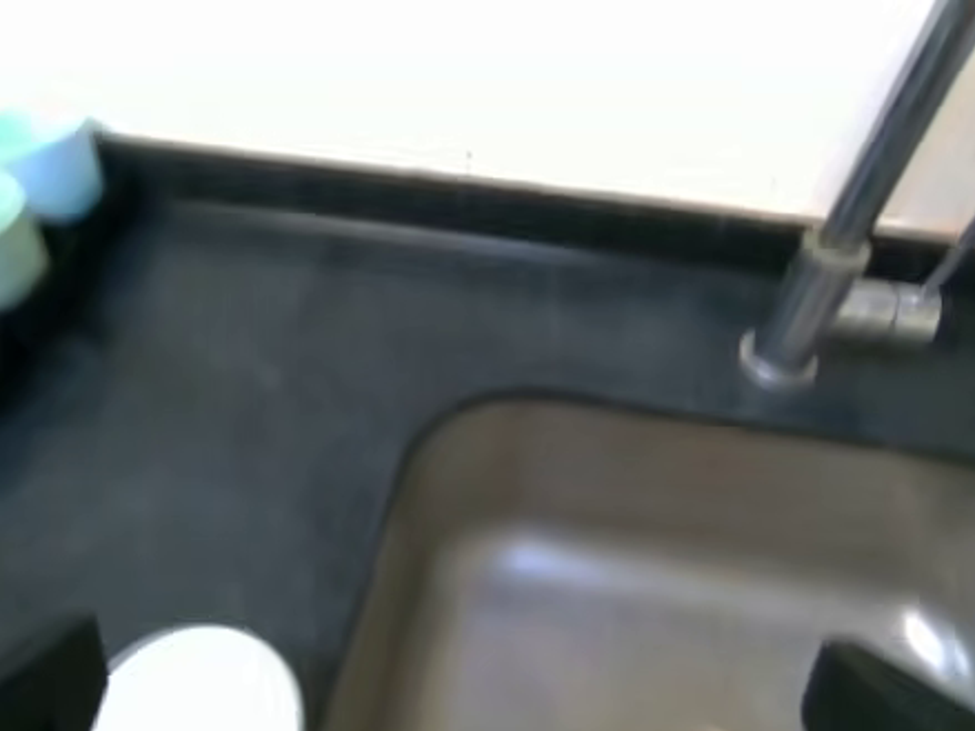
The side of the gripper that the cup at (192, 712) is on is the left.
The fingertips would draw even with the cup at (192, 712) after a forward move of 9.4 centimetres.
